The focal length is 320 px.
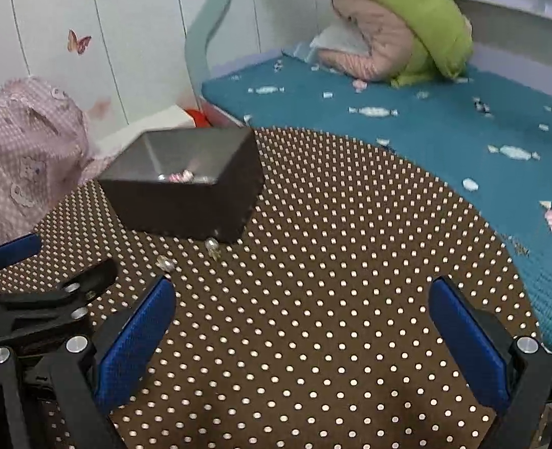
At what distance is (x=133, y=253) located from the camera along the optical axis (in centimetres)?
29.5

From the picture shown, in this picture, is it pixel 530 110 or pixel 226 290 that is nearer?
pixel 226 290

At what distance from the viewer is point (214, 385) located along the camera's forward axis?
192 millimetres

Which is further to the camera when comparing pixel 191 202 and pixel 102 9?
pixel 102 9

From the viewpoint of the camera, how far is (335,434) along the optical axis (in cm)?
15.4

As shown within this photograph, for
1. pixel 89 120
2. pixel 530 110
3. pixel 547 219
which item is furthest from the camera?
pixel 89 120

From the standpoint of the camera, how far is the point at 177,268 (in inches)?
10.77

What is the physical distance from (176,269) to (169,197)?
0.211 ft

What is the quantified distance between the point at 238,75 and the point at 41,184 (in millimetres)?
1105

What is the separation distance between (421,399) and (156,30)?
1623mm

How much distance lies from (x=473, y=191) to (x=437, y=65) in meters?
0.73

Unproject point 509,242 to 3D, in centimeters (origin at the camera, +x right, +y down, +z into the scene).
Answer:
(48.0, 5.1, 52.4)

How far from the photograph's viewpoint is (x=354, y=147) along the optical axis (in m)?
0.36

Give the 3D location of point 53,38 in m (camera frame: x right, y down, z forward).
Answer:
(-1.040, -0.788, 0.976)

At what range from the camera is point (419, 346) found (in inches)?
7.24

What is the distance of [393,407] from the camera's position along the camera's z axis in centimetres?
15.8

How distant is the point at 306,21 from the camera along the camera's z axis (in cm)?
156.4

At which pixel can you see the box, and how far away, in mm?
(183,205), 262 mm
